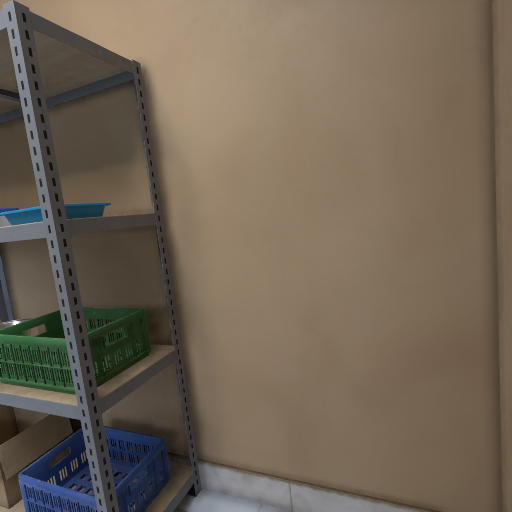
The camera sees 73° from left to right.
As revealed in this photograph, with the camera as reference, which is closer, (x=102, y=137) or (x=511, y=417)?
(x=511, y=417)

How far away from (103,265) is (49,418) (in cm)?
65.3

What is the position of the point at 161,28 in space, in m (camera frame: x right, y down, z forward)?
(-0.310, -0.746, 1.137)

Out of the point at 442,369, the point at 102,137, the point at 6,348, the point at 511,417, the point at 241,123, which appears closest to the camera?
the point at 511,417

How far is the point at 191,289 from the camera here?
1258 millimetres

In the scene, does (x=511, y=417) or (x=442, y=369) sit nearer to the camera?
(x=511, y=417)

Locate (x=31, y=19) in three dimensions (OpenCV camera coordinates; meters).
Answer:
(-0.538, -0.566, 0.830)

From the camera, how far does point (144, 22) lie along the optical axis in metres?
1.16

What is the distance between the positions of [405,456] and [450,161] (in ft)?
2.84

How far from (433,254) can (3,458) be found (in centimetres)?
158.2

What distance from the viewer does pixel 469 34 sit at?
0.82 m

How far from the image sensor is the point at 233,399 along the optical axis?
126.4cm

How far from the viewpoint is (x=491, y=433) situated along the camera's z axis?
946 mm

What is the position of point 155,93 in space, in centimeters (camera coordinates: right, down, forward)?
(-34.4, -55.5, 118.5)

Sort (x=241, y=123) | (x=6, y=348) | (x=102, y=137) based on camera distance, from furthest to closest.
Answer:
(x=102, y=137), (x=6, y=348), (x=241, y=123)

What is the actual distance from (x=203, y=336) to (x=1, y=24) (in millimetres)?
1039

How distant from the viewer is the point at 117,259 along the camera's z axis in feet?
4.51

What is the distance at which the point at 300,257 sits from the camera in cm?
107.7

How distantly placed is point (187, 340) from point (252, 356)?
0.875 feet

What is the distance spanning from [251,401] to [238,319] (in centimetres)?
30.3

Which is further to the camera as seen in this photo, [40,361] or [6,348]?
[6,348]

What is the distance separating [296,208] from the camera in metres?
1.06

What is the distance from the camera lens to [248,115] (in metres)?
1.07
